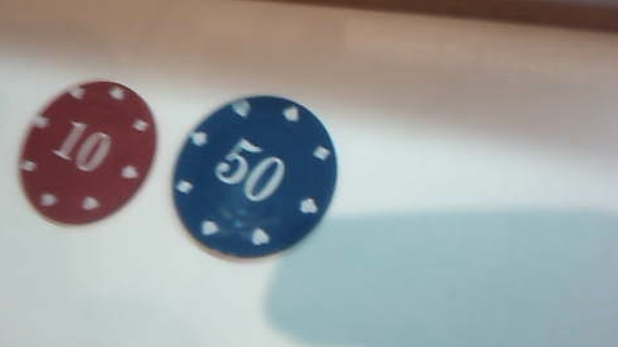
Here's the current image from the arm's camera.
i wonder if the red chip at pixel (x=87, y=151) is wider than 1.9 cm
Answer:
yes
